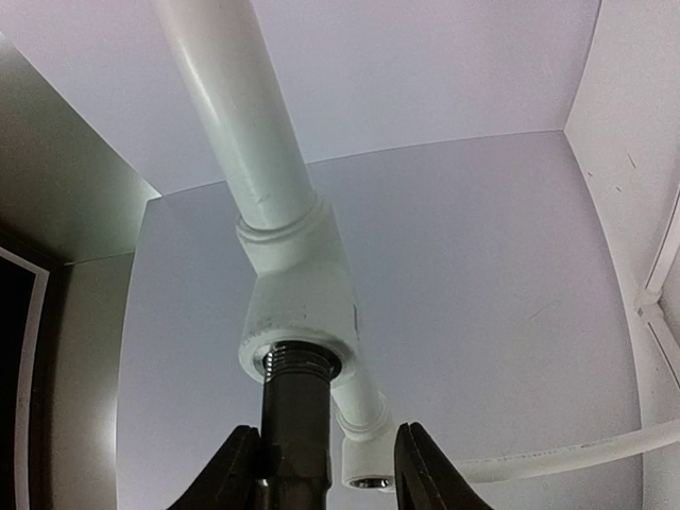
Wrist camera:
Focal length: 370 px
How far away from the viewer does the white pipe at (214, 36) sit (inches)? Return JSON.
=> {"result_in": 3}
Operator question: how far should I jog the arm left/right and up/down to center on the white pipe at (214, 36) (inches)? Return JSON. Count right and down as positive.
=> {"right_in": -1, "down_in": -4}
